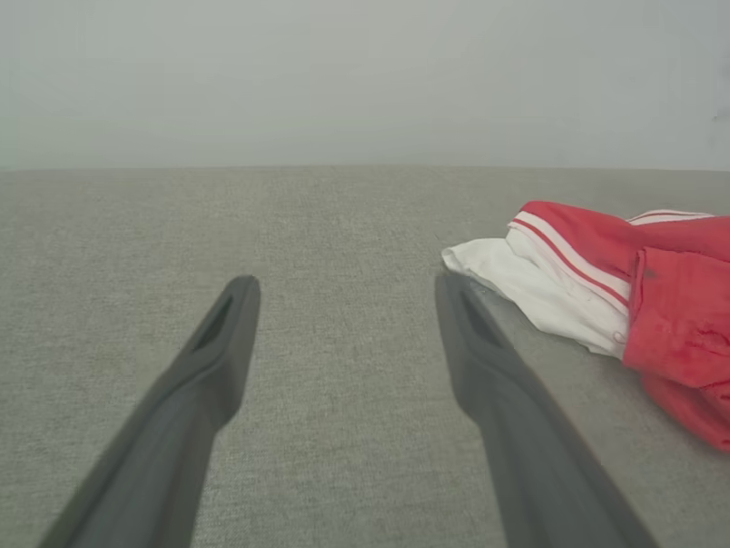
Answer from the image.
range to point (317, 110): 59.2 cm
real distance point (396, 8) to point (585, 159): 39.9 cm
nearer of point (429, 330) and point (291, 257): point (429, 330)
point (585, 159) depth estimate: 72.1 cm
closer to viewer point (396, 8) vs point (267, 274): point (267, 274)
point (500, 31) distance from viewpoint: 57.1 cm
